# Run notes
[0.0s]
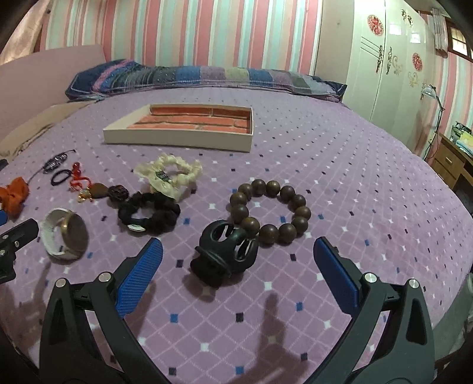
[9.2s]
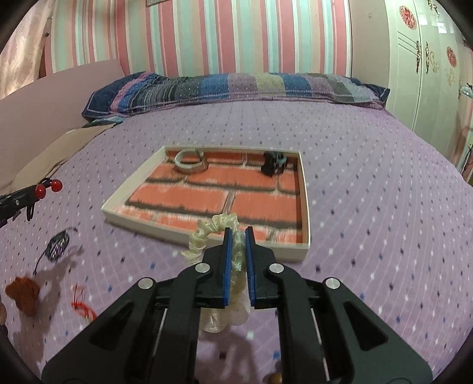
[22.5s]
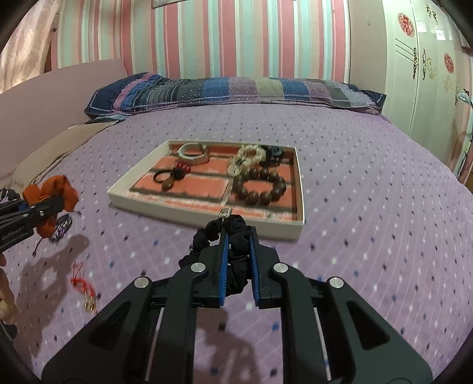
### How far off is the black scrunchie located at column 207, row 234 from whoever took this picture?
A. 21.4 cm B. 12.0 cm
B

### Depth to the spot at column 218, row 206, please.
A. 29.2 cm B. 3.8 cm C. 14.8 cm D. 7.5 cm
A

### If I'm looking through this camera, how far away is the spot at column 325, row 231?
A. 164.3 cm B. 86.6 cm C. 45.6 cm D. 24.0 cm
D

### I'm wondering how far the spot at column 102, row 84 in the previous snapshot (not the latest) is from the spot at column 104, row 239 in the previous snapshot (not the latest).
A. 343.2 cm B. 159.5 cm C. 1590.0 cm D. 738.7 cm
B

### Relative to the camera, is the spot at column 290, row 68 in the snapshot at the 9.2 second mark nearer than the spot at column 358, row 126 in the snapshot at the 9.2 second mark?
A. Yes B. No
B

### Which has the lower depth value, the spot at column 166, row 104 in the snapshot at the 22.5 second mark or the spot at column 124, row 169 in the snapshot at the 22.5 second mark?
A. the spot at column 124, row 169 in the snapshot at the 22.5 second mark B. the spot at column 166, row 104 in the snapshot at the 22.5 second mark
A

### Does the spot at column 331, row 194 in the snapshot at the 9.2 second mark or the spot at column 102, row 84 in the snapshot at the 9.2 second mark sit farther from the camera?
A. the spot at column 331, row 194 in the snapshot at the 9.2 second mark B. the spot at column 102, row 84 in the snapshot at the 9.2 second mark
B

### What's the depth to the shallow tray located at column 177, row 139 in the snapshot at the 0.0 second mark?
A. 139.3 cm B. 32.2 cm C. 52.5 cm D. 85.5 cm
B

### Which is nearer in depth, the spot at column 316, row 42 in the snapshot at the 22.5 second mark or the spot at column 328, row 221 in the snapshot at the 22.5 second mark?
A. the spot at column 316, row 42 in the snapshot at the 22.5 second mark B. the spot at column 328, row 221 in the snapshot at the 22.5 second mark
B

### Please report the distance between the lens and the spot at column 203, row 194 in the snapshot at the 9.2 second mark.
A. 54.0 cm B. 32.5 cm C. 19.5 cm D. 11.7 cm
B

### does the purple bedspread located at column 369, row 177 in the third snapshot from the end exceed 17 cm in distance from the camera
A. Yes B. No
A

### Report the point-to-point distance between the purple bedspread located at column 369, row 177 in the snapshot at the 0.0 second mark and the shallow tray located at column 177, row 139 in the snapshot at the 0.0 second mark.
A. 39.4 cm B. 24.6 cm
A

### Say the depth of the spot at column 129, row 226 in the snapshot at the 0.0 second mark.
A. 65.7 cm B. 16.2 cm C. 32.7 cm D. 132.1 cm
B

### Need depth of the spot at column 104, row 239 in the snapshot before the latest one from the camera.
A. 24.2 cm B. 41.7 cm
A

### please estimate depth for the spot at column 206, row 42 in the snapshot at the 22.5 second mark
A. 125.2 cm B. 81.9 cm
A

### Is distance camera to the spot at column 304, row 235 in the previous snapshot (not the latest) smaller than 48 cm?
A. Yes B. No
A

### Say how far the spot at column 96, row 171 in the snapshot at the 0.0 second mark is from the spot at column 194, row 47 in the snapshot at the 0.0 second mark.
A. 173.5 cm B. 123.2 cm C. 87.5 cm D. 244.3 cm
A

